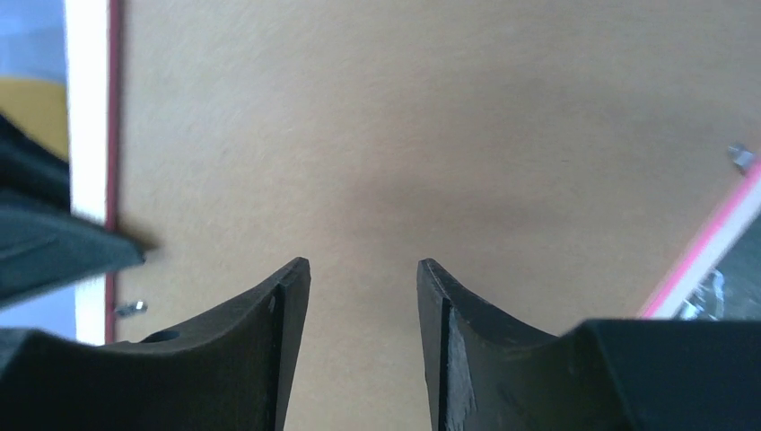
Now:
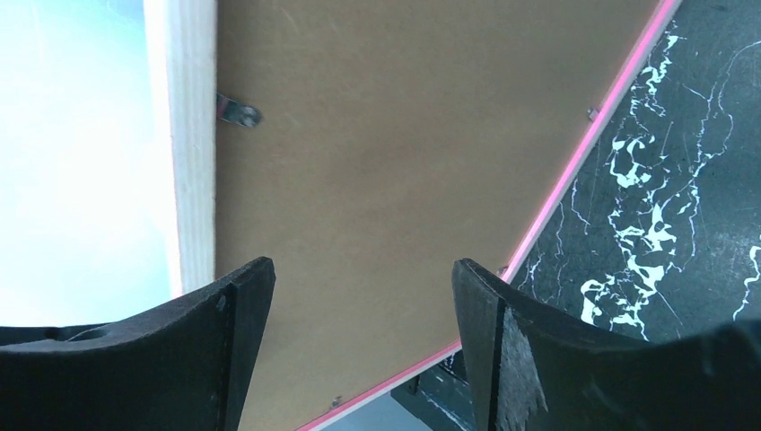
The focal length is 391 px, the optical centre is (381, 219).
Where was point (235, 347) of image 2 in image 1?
on the gripper
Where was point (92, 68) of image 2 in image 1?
out of view
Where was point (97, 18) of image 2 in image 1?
out of view
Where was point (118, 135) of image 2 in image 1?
out of view
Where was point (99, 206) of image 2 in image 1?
out of view
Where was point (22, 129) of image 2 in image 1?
out of view
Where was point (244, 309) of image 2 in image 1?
on the gripper
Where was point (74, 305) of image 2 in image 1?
out of view
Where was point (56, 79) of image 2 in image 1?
out of view
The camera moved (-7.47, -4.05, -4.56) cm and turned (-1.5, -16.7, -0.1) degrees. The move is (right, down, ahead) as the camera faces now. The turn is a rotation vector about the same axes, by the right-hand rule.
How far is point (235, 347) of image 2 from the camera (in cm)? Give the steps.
Same point in image 1: it moves with the camera, so can't triangulate
Depth ≈ 10.9 cm
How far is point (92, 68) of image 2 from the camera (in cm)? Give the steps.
Same point in image 1: out of view, so can't triangulate
Depth ≈ 53.4 cm
